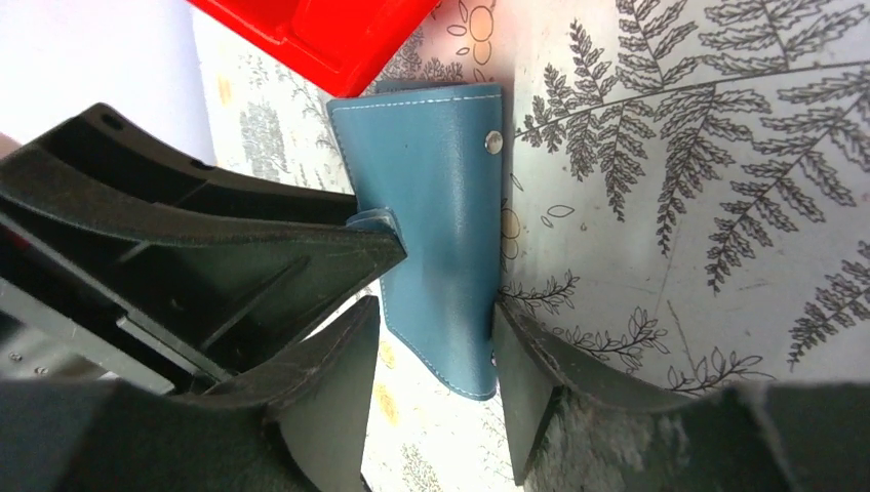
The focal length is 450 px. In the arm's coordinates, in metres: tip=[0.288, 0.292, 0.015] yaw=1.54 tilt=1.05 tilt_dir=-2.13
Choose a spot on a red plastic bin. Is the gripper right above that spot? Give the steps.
Red plastic bin: pixel (337, 38)
Where the gripper would land: (447, 301)
Error right in the picture: about -0.022 m
Error up in the picture: about 0.082 m
Picture right, in the arm's axes = (cos(yaw), sin(yaw)) = (cos(1.54), sin(1.54)) = (0.031, 1.000)
Picture up, in the arm's axes = (-sin(yaw), cos(yaw)) = (-1.000, 0.031)
Move = error right * picture right + error up * picture up = -0.022 * (0.031, 1.000) + 0.082 * (-1.000, 0.031) = (-0.083, -0.019) m
New position = tip + move = (0.288, 0.292) + (-0.083, -0.019) = (0.205, 0.273) m
Length of the move = sqrt((-0.083)^2 + (-0.019)^2) = 0.085 m
Lined up (within 0.02 m)? 0.085 >= 0.02, so no
